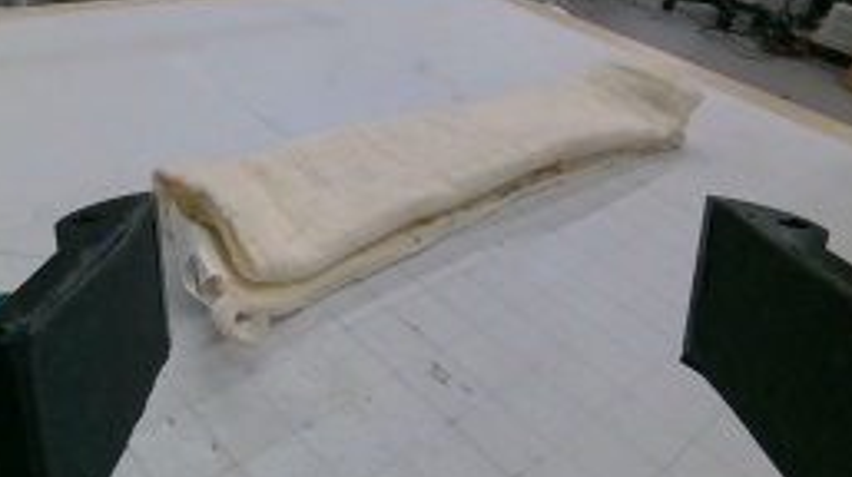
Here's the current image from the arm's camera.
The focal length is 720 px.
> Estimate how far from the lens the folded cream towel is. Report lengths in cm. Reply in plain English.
Looking through the camera, the folded cream towel is about 24.3 cm away.
